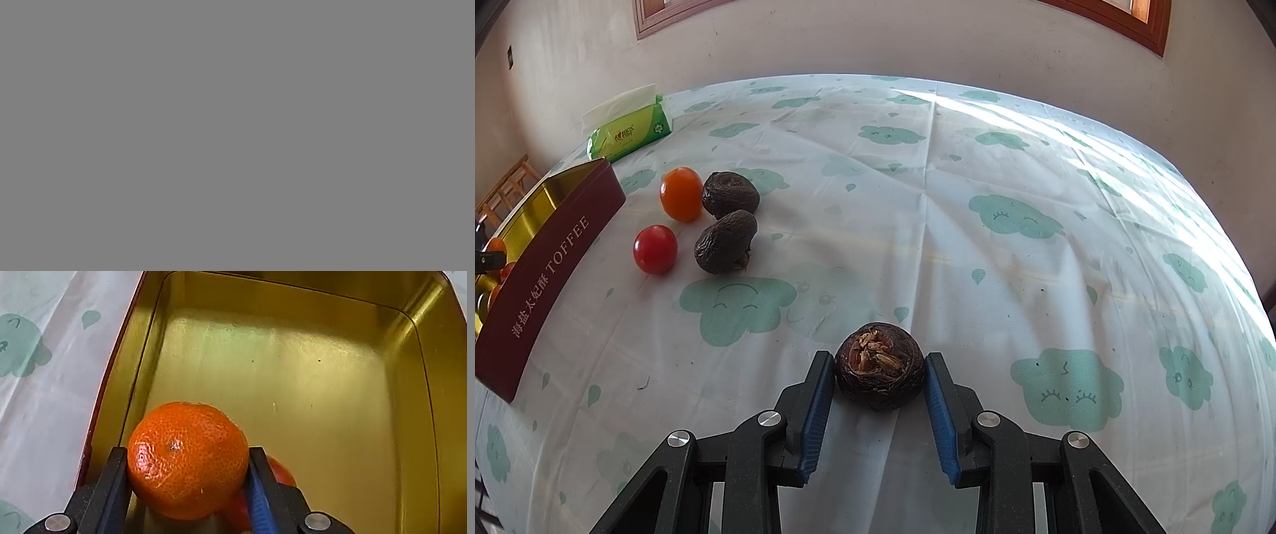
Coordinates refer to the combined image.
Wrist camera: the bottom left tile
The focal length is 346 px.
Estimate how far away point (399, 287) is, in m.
0.19
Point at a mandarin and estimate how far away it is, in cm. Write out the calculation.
Location: (188, 462)
Edges: (127, 455), (247, 467)
Span in the image = sqrt((247 - 127)**2 + (467 - 455)**2) = 121 px
Real span ~ 3.8 cm
Distance = focal length * real span / span in the image = 346 * 3.8 / 121 = 10.9 cm
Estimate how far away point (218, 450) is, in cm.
10.1
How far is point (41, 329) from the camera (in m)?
0.19
